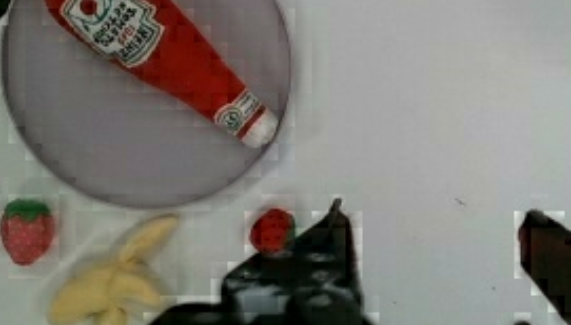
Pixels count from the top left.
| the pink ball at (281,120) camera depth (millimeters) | Not in this picture. |
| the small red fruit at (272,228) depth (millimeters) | 583 |
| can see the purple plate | Yes. |
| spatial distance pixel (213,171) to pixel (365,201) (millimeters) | 138 |
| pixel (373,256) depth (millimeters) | 593 |
